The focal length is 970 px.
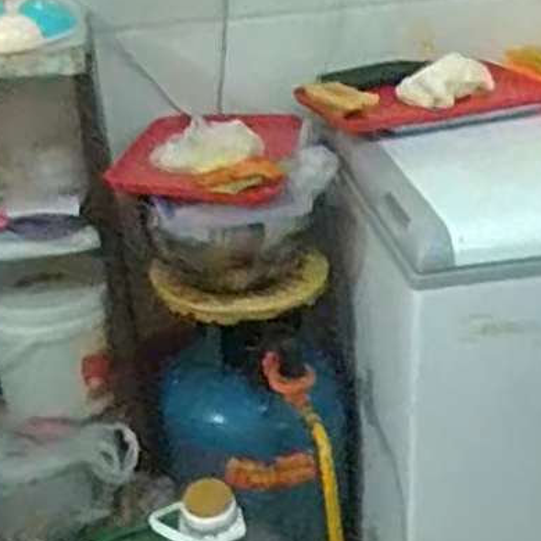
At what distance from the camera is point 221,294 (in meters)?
1.399

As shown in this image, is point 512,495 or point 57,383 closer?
point 512,495

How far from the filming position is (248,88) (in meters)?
1.666

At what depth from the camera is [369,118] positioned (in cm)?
148.4

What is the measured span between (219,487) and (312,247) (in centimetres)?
38.4

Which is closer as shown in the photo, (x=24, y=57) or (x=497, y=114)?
(x=24, y=57)

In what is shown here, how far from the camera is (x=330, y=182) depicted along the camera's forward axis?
4.817 ft

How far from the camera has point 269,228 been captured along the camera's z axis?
55.41 inches

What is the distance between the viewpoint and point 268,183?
1.317m

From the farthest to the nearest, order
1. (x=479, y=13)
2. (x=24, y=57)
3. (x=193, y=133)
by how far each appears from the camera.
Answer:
(x=479, y=13) → (x=193, y=133) → (x=24, y=57)

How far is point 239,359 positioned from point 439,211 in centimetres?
42.3

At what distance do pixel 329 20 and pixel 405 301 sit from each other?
1.985 feet

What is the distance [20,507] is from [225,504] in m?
0.343

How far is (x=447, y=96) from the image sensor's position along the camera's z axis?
1538 millimetres

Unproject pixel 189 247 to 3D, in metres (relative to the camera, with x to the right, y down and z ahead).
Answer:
(-0.114, -0.032, 1.354)

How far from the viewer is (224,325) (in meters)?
1.443

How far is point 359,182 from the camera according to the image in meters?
1.447

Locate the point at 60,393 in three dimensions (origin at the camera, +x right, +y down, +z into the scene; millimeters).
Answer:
(-381, 222, 1754)

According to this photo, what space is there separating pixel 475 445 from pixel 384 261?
0.924ft

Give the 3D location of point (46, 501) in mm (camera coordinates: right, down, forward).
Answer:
(-338, 347, 1468)

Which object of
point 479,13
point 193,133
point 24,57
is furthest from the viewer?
point 479,13

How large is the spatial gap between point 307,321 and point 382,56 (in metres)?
0.497

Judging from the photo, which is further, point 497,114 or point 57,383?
point 57,383
